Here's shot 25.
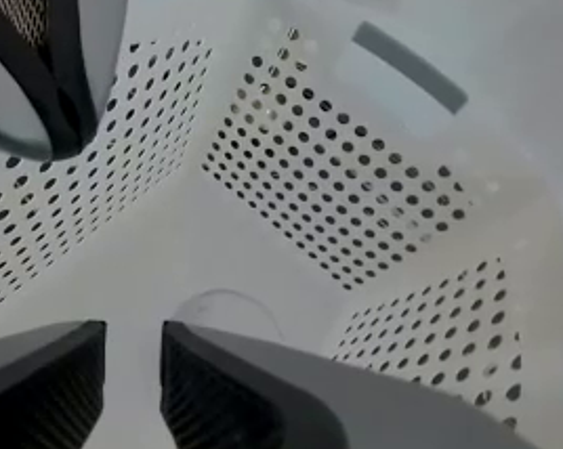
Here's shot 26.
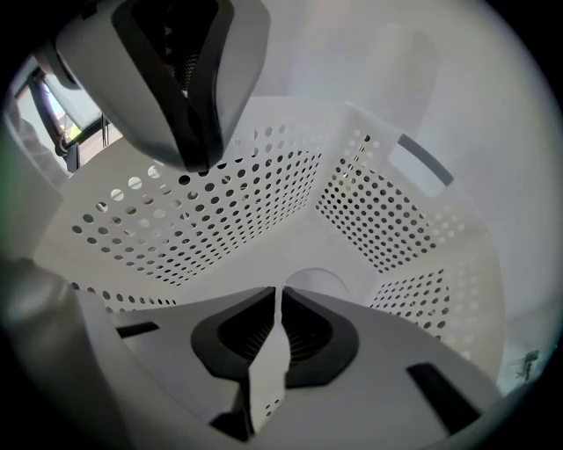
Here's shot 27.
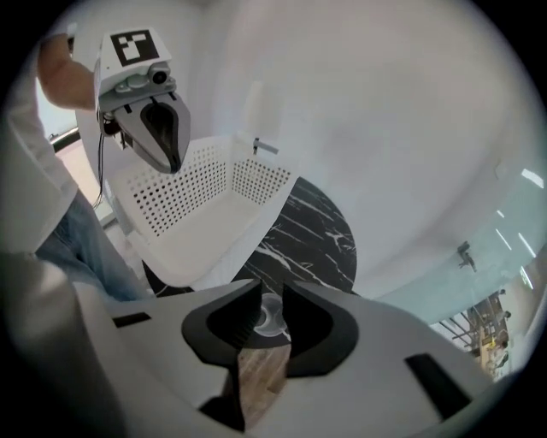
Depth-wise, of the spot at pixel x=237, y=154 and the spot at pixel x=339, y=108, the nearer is the spot at pixel x=237, y=154.
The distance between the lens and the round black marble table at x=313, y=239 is 43.0 cm.
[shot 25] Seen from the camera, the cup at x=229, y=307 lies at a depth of 27.8 cm.
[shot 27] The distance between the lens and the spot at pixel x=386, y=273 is 67.7 cm.
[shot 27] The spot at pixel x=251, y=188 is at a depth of 42.2 cm.
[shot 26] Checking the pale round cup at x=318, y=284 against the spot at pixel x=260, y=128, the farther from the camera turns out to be the pale round cup at x=318, y=284.
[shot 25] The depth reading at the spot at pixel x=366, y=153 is 23.9 cm.
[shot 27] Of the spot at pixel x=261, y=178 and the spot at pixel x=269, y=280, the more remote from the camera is the spot at pixel x=261, y=178.
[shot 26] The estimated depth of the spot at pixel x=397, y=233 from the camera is 16.0 cm.
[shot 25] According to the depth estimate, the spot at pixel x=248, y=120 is 26.0 cm from the camera.
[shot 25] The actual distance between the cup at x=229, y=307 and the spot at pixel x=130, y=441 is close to 13.3 cm.
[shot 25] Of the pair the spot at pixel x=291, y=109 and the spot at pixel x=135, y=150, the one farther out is the spot at pixel x=291, y=109.
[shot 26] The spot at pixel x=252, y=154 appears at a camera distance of 10.9 cm.
